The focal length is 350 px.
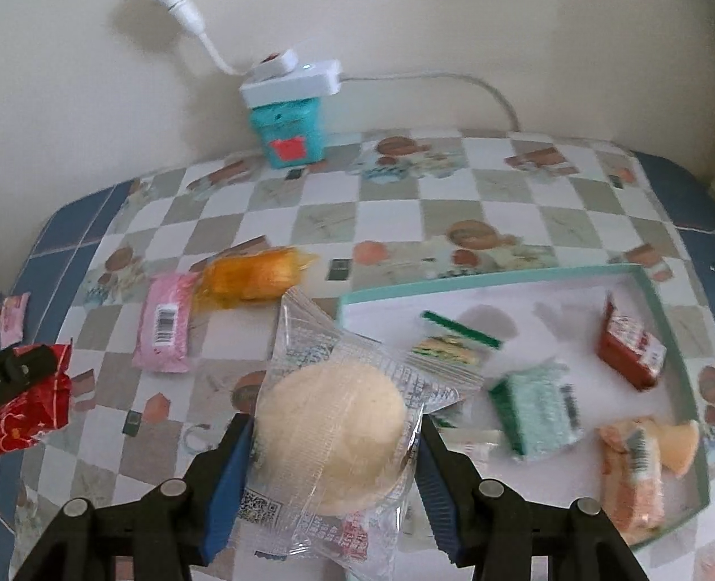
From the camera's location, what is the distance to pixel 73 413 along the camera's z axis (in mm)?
261

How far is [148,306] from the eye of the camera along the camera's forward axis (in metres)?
0.277

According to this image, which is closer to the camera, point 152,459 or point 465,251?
point 152,459

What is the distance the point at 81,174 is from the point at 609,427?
814 mm

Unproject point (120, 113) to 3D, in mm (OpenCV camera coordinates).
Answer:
(-355, -291, 396)

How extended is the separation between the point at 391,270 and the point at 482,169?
190 millimetres

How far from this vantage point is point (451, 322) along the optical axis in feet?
0.837

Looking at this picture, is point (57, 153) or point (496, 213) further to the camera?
point (57, 153)

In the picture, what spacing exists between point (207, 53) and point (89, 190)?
40.1cm

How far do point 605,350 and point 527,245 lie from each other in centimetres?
12.7

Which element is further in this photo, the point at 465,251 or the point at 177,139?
the point at 177,139

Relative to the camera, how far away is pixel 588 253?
297 mm

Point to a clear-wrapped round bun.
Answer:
(330,440)

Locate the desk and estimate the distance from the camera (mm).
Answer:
(435, 203), 354 mm

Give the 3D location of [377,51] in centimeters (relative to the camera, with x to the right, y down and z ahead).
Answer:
(3.0, -29.4, 35.4)

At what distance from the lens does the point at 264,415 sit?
0.323ft

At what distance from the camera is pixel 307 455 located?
0.091 m

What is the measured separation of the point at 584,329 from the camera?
0.828 feet

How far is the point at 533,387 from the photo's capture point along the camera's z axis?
0.206 metres
